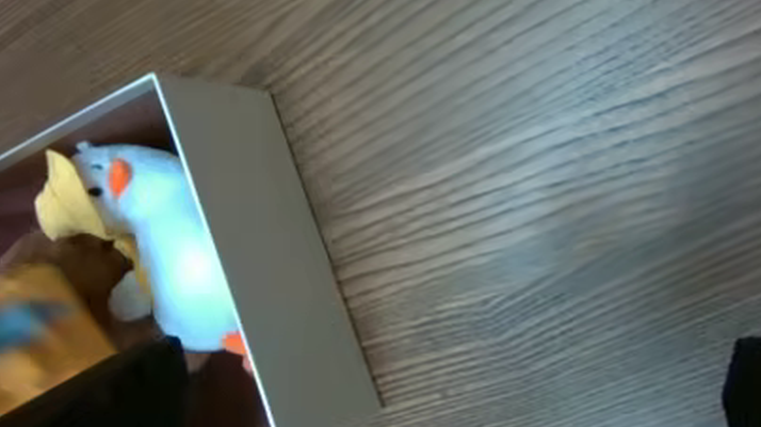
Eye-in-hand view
Input: What depth does the camera see the white duck plush at pixel (136,179) at (cm)? Just the number.
Output: 30.9
Input: How far left/right must the TCP travel to sit in line with the white duck plush at pixel (136,179) (cm)? Just the number. Use signs: + is left.
Output: 15.9
